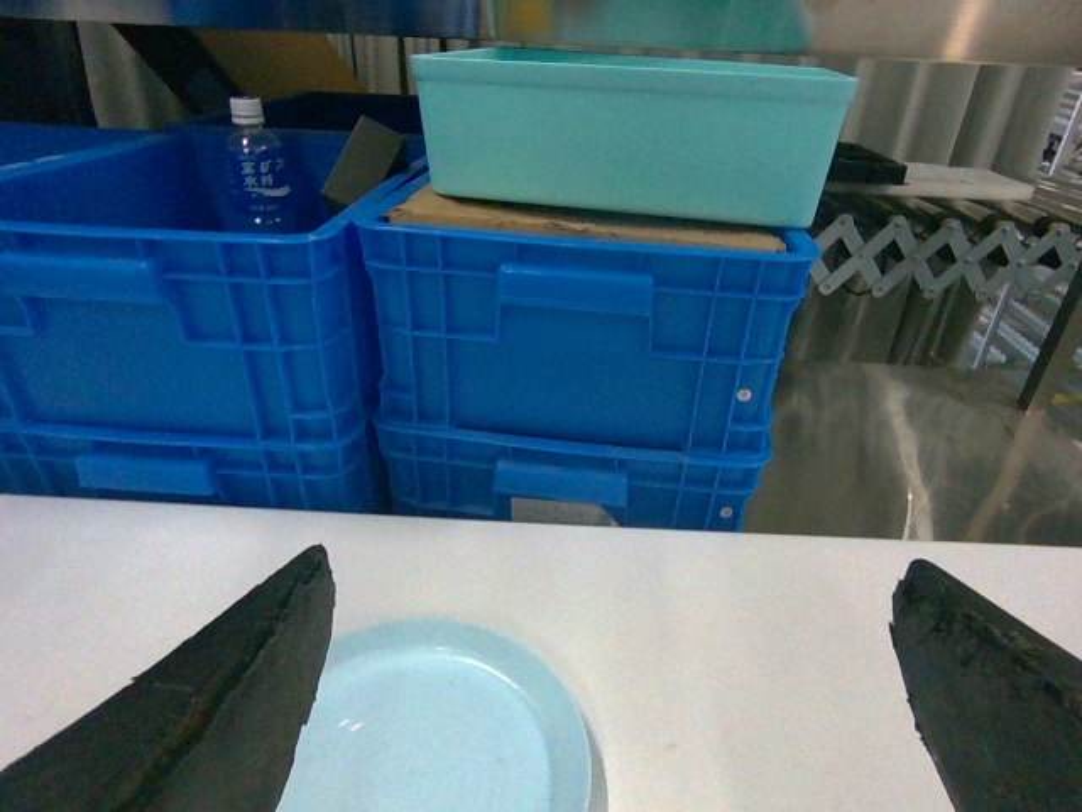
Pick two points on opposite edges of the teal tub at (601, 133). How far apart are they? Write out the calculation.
Real size ≈ 29.9 cm
Edge pixels: (422, 120), (833, 150)
Apparent size = sqrt((833 - 422)^2 + (150 - 120)^2) = 412 px
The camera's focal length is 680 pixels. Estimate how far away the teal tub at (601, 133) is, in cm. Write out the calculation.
Depth = focal length * real size / apparent size = 680 * 29.9 / 412 = 49.3 cm
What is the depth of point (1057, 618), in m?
0.442
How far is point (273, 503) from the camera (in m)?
0.529
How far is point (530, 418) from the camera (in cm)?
52.1
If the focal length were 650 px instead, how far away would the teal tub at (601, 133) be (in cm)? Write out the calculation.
Depth = focal length * real size / apparent size = 650 * 29.9 / 412 = 47.2 cm
